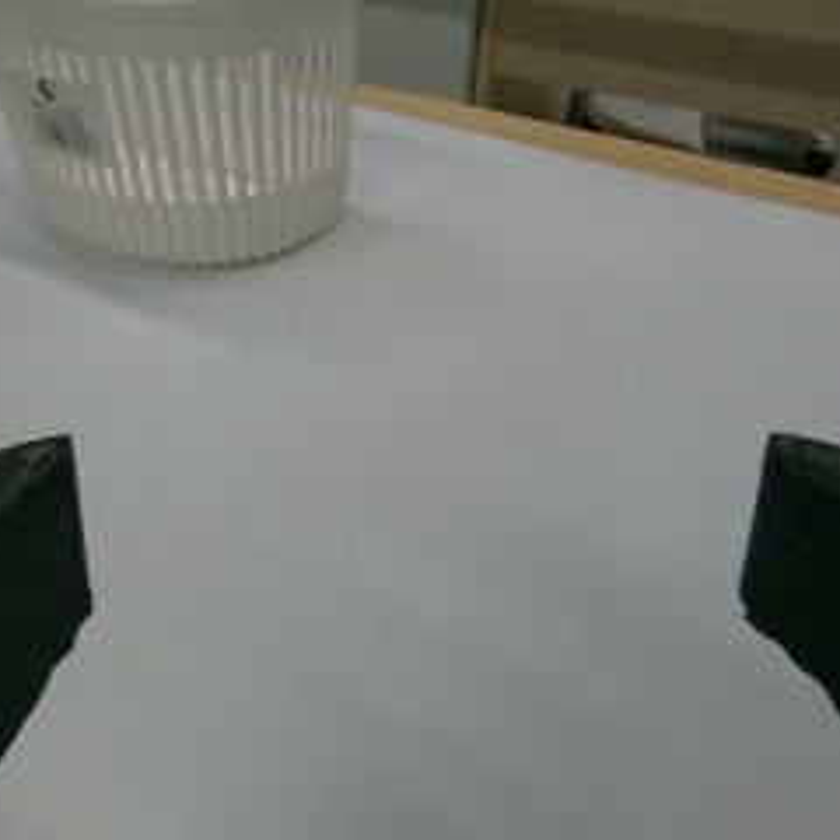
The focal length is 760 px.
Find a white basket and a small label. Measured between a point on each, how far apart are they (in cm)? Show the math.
White basket: pixel (169, 134), depth ≈ 26.9 cm
Small label: pixel (68, 117), depth ≈ 27.4 cm
Gap in the image plane ≈ 3.9 cm
Depth gap = 27.4 - 26.9 = 0.5 cm
Total distance = √(gap in the image plane² + depth gap²) = √(3.9² + 0.5²) = 3.9 cm
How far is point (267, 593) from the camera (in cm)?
19.1
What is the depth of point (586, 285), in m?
0.303
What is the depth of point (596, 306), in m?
0.291
